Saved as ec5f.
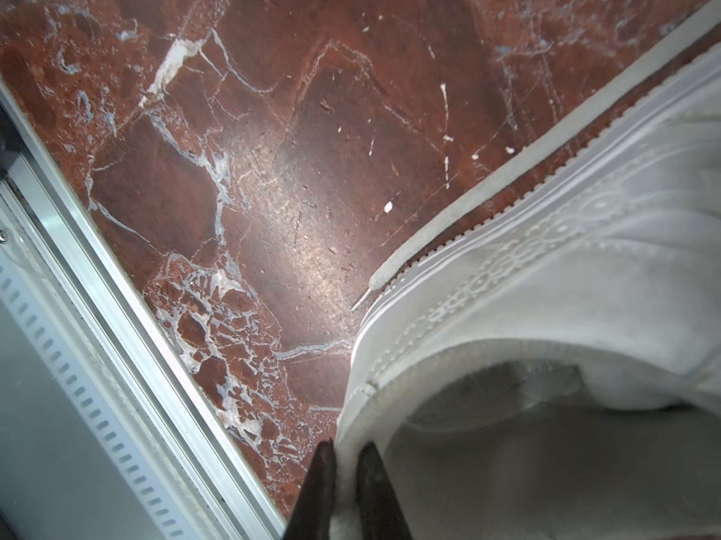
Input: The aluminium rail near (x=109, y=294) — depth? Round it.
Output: approx. 22 centimetres
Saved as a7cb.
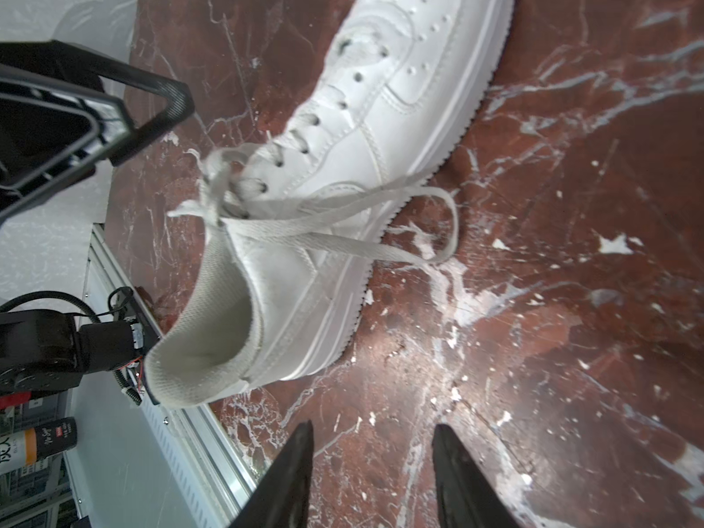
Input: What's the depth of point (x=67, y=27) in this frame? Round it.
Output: approx. 51 centimetres
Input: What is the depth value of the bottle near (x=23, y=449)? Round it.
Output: approx. 63 centimetres
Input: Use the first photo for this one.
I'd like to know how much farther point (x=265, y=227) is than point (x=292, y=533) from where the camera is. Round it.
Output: approx. 12 centimetres
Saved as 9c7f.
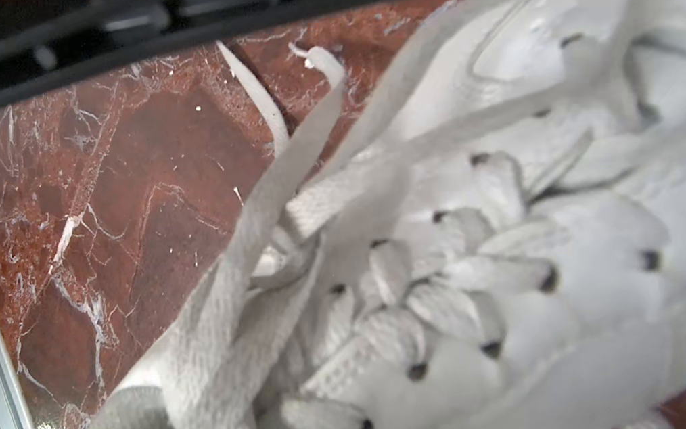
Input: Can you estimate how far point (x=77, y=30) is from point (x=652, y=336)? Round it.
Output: approx. 10 centimetres
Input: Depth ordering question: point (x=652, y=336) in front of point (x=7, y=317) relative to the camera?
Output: yes
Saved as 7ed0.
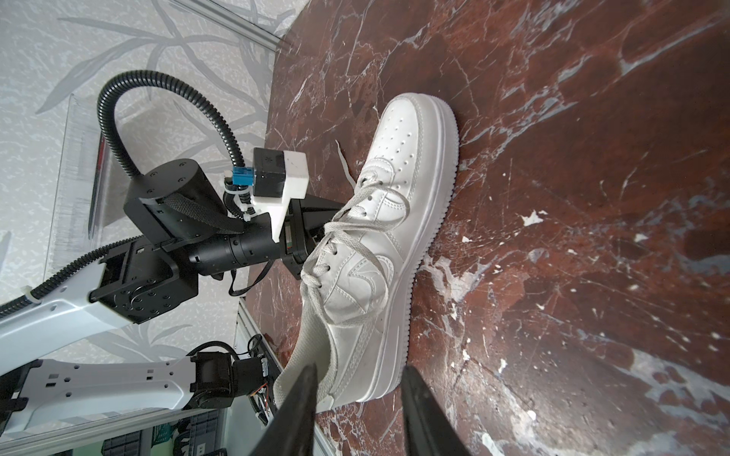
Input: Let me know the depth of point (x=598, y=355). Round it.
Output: approx. 15 centimetres
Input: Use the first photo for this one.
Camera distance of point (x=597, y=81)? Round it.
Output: approx. 14 centimetres
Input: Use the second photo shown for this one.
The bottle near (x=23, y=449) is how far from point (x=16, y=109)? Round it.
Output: approx. 81 centimetres
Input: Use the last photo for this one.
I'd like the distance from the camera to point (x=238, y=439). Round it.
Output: approx. 67 centimetres
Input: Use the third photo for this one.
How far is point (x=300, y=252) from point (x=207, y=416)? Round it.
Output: approx. 3 centimetres
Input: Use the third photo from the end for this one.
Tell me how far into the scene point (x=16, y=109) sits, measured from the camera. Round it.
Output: approx. 15 centimetres
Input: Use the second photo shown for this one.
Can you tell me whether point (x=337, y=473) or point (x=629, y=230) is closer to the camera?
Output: point (x=629, y=230)
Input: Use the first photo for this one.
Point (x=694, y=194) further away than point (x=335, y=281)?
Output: no
